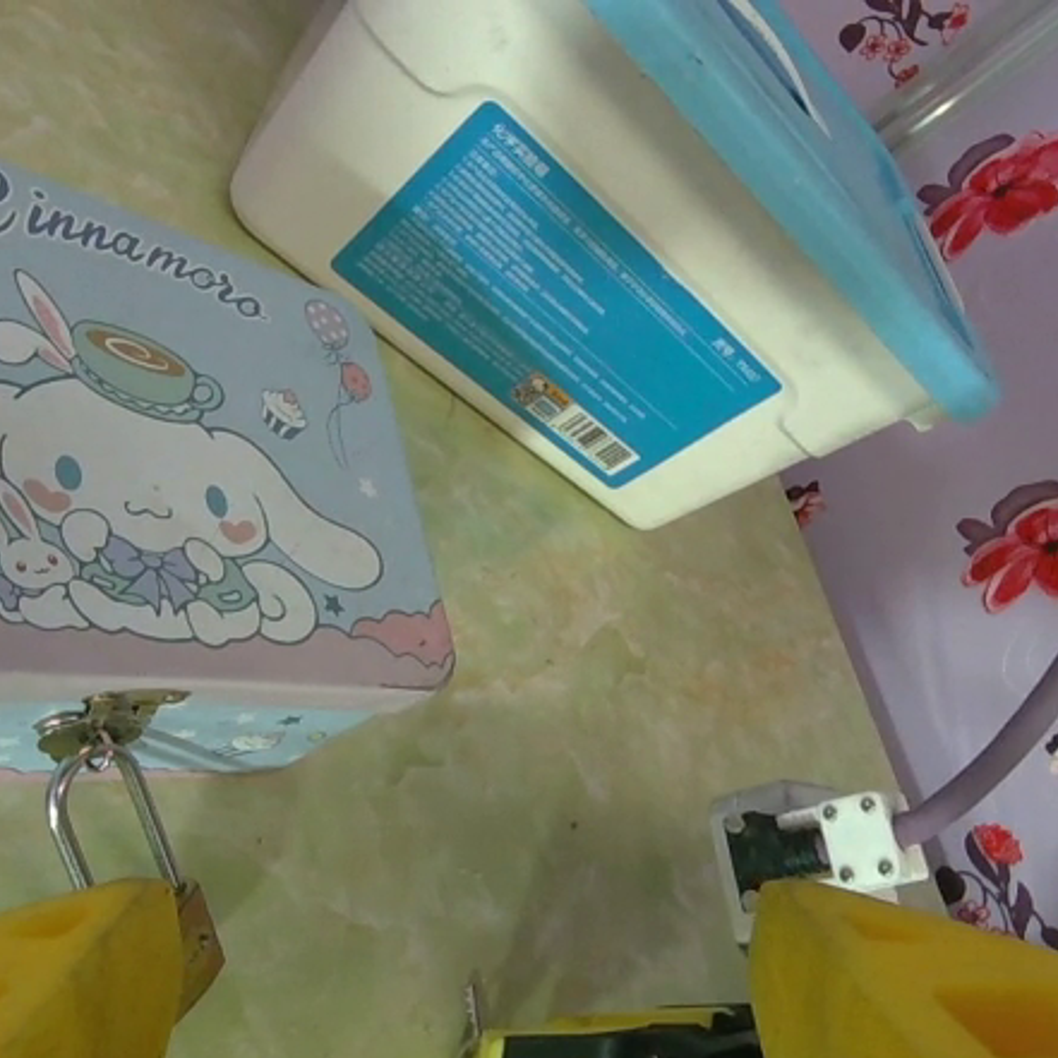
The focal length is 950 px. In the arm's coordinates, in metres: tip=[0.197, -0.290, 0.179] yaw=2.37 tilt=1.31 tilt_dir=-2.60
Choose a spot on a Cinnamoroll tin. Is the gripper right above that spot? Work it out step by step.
Cinnamoroll tin: at (49, 433)
Going straight down, the gripper lands at: (57, 1029)
Offset right in the picture ≈ -0.036 m
Offset up in the picture ≈ 0.107 m
Picture right, in the arm's axes = (cos(yaw), sin(yaw)) = (cos(2.37), sin(2.37)) = (-0.717, 0.697)
Picture up, in the arm's axes = (-sin(yaw), cos(yaw)) = (-0.697, -0.717)
Move = offset right × picture right + offset up × picture up = -0.036 × (-0.717, 0.697) + 0.107 × (-0.697, -0.717) = (-0.049, -0.102) m
Target = tip + move = (0.197, -0.290) + (-0.049, -0.102) = (0.148, -0.392) m
Distance to move = √((-0.049)² + (-0.102)²) = 0.113 m
Lined up (within 0.02 m)? 0.113 ≥ 0.02, so no
